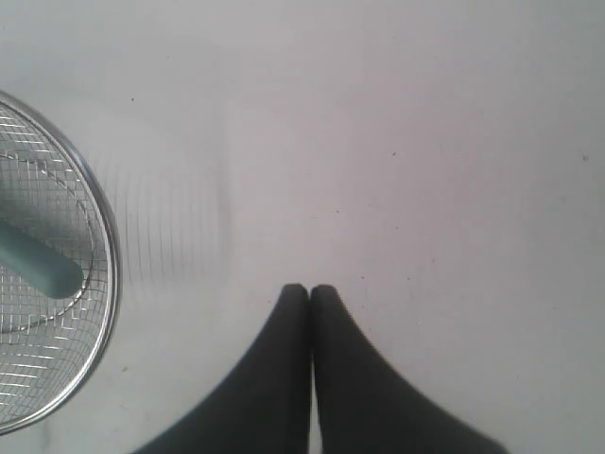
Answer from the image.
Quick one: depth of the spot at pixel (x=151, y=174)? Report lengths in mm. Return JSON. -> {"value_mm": 289}
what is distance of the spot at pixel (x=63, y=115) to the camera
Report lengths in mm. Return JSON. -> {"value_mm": 291}
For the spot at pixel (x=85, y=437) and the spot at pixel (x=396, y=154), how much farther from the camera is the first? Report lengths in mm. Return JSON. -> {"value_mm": 46}
